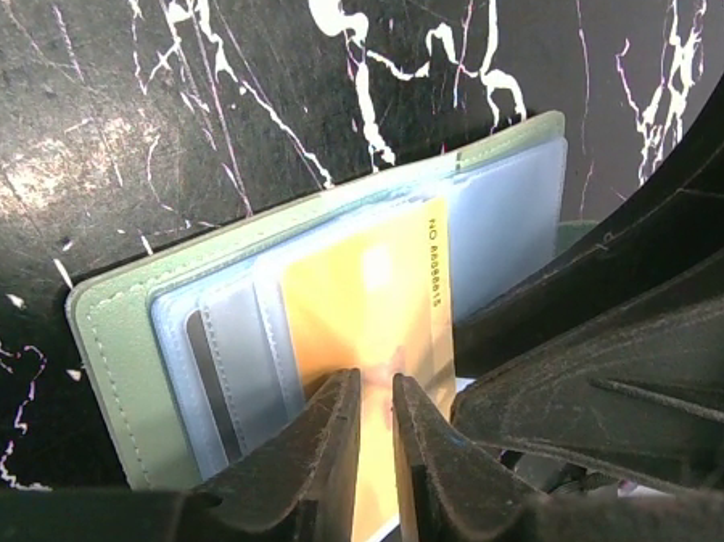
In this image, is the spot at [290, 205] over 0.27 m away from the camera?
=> no
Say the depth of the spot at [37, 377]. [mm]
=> 107 mm
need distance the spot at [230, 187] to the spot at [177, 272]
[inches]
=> 0.8 in
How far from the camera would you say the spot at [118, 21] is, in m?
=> 0.104 m
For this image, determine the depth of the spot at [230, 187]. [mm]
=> 126 mm
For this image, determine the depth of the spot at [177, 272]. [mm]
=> 118 mm
